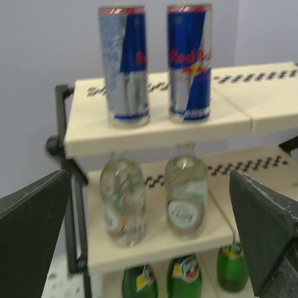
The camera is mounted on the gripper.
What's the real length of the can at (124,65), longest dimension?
12.8 cm
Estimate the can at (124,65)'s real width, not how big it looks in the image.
4.8 cm
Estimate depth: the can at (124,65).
29.7 cm
